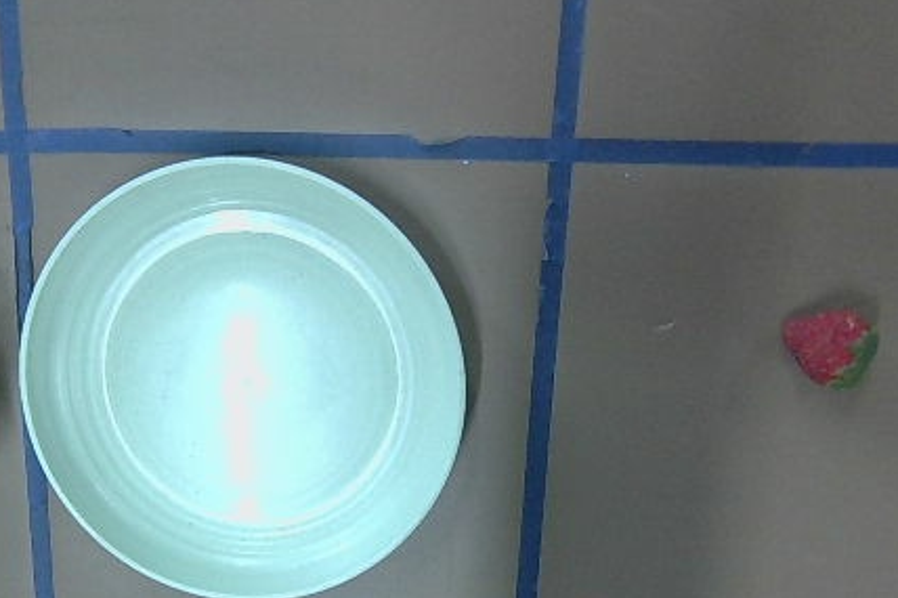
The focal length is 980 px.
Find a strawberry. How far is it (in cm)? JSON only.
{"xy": [831, 345], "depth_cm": 40.0}
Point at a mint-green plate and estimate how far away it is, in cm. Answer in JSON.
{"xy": [244, 372], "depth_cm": 44.5}
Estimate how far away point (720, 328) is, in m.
0.428
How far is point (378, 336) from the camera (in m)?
0.434
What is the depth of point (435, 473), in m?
0.434
